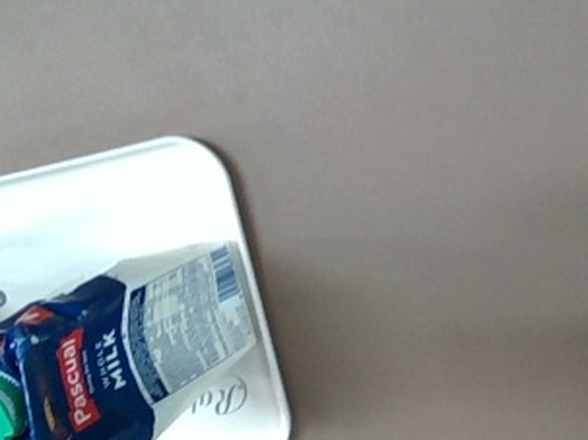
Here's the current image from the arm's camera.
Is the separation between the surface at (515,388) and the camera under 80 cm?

yes

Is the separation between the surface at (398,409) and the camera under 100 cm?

yes

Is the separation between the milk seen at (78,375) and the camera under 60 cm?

yes

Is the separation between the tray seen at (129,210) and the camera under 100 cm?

yes

